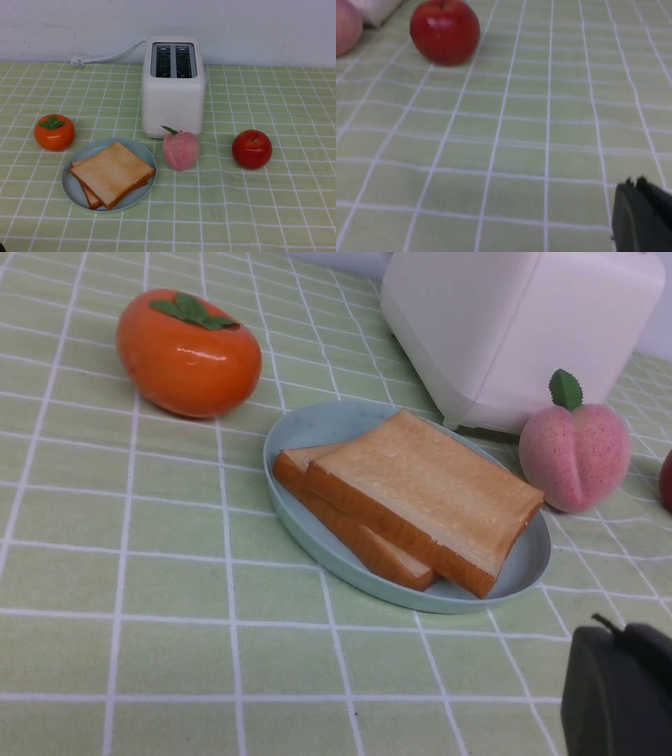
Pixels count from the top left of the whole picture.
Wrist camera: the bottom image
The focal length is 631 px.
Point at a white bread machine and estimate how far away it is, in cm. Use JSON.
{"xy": [518, 329], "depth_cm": 43.9}
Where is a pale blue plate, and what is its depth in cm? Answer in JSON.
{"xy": [307, 428], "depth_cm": 41.5}
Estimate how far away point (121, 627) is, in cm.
25.8
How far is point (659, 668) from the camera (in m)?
0.099
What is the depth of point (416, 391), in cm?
56.6
